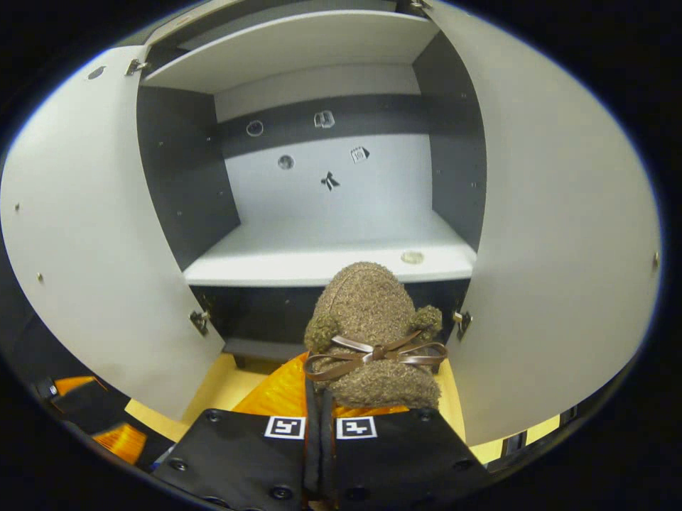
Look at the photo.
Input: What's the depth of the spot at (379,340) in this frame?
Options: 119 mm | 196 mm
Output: 119 mm
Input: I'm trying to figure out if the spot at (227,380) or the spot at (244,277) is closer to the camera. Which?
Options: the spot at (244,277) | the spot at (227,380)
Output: the spot at (244,277)
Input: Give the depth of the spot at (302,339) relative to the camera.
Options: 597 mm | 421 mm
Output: 421 mm
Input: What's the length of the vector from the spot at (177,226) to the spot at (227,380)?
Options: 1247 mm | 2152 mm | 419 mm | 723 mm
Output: 419 mm
